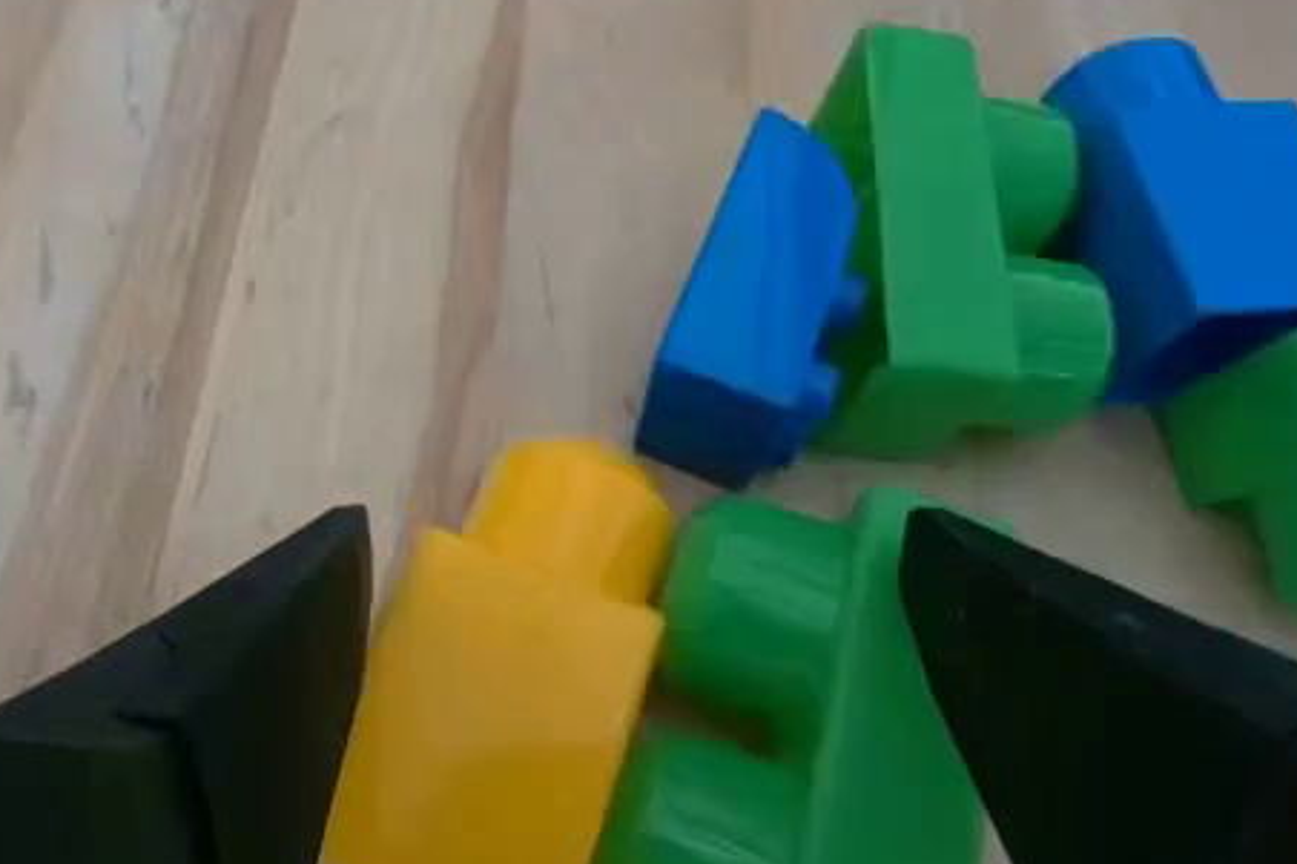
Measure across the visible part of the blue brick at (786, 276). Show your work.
Physical span ≈ 4.6 cm
Edge pixels: (703, 473), (837, 159)
Span in the image = √((837 − 703)² + (473 − 159)²) = 341 px
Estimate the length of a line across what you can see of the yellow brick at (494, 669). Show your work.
Physical span ≈ 2.9 cm
Edge pixels: (374, 639), (642, 706)
Span in the image = √((642 − 374)² + (706 − 639)²) = 276 px
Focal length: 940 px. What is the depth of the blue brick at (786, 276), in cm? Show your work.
Depth = focal length × physical span / span in the image = 940 × 4.6 / 341 = 12.7 cm
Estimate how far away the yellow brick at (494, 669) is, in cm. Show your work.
Depth = focal length × physical span / span in the image = 940 × 2.9 / 276 = 9.9 cm
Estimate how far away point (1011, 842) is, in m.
0.087
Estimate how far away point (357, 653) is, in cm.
9.7
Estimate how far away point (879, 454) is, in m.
0.136
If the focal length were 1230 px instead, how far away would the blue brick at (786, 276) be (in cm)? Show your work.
Depth = focal length × physical span / span in the image = 1230 × 4.6 / 341 = 16.6 cm
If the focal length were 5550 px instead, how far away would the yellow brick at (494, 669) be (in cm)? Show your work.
Depth = focal length × physical span / span in the image = 5550 × 2.9 / 276 = 58.3 cm
